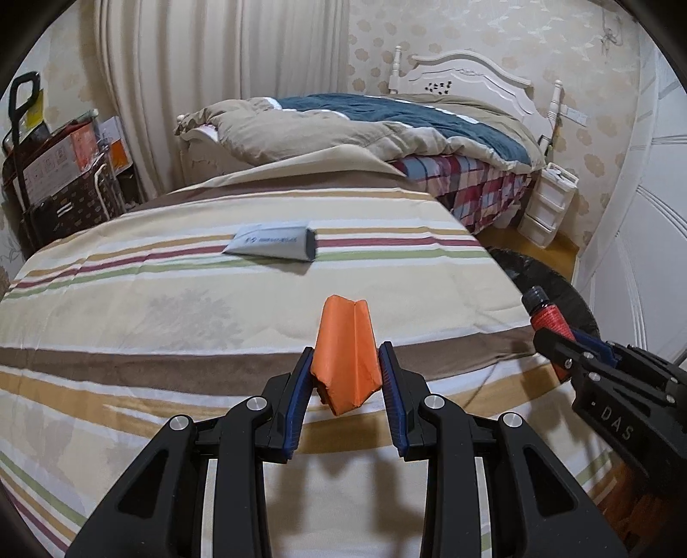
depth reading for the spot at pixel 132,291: 187 mm
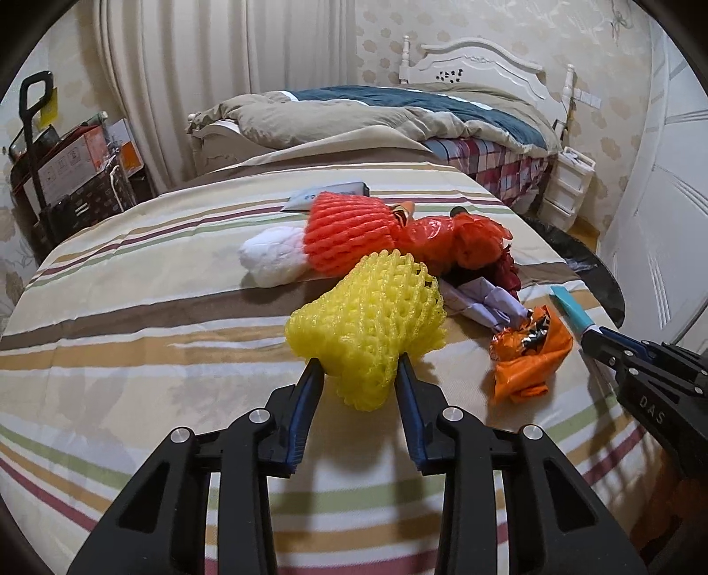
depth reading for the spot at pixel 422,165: 366 mm
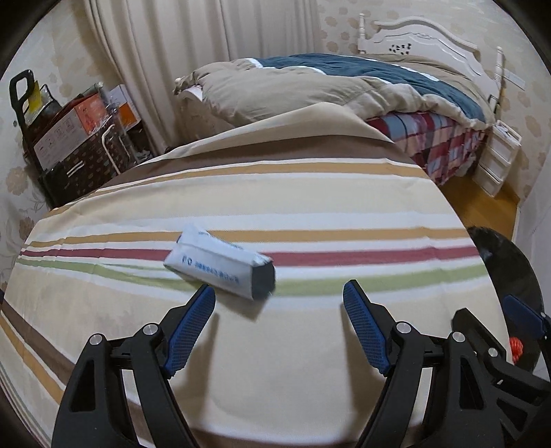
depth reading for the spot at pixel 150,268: 149 mm
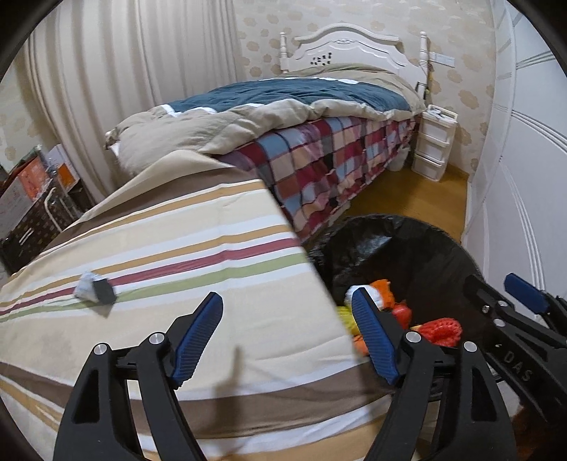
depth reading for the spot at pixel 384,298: 301 mm
